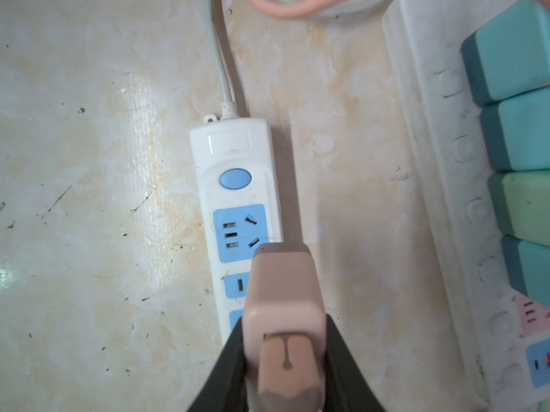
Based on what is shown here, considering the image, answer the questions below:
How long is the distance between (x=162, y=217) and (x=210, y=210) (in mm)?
53

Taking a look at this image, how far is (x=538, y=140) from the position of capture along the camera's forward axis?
118 mm

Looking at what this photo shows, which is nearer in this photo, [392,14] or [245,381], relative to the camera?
[245,381]

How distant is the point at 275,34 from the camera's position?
16.4 cm

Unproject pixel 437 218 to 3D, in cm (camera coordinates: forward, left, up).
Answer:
(17.3, -12.5, -0.8)

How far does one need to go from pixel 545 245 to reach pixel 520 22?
116 mm

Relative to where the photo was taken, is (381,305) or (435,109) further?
(381,305)

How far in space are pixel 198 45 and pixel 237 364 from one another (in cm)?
18.4

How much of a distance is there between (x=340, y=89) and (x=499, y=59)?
9.0 centimetres

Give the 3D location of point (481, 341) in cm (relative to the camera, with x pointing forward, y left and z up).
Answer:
(17.1, -15.5, -9.5)

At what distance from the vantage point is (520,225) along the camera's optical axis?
138mm

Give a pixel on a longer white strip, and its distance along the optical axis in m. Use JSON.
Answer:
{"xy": [428, 143], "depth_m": 0.155}

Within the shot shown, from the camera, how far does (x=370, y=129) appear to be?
17.5cm

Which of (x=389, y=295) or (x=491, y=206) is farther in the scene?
(x=389, y=295)

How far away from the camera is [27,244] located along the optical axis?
18.3cm

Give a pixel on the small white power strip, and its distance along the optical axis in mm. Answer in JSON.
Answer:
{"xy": [235, 149], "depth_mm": 146}

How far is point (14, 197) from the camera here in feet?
0.58

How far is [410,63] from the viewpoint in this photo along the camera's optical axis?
0.14m

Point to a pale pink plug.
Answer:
(282, 285)

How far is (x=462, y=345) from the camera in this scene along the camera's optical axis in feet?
0.64
